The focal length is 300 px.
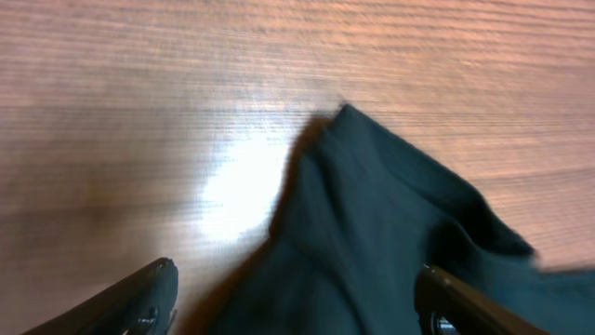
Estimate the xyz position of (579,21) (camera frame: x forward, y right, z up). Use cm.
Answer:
(25.3, 23.7, 12.4)

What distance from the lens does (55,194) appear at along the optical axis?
120 millimetres

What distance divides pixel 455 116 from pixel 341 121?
8.7 cm

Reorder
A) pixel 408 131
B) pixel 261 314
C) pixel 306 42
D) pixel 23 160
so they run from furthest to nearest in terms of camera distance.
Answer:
pixel 408 131
pixel 306 42
pixel 261 314
pixel 23 160

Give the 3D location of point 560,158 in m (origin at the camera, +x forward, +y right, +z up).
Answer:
(0.234, 0.205, 0.008)

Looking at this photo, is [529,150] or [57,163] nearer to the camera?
[57,163]

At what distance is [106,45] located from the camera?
0.13 meters

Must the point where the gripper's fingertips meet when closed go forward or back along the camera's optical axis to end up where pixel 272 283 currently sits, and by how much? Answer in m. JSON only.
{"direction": "forward", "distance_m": 0.051}

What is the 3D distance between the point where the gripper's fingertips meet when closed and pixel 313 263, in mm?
62

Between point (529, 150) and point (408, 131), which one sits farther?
point (529, 150)

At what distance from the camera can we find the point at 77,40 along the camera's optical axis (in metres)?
0.13

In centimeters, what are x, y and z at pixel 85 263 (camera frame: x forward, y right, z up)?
(12.2, -8.7, -3.9)

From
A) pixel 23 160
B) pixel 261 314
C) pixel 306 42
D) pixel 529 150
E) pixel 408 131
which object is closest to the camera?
pixel 23 160

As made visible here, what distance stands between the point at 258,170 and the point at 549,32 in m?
0.26

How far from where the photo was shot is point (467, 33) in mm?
206

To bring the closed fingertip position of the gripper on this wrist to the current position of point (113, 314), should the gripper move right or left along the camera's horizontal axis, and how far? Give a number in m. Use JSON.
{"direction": "left", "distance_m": 0.039}

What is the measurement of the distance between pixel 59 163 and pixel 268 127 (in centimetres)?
8.9

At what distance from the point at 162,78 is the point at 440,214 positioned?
172 mm

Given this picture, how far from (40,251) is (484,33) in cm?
28.3

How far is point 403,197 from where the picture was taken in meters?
0.18

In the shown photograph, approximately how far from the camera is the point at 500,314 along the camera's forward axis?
6.2cm

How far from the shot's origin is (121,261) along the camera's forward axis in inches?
4.98

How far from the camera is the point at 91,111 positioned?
0.13 metres

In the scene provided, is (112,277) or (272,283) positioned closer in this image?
(112,277)

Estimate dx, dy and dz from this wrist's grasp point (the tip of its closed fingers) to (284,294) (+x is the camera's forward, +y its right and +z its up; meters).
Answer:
(0.052, -0.006, -0.028)

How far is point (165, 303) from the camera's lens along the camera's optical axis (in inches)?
3.50
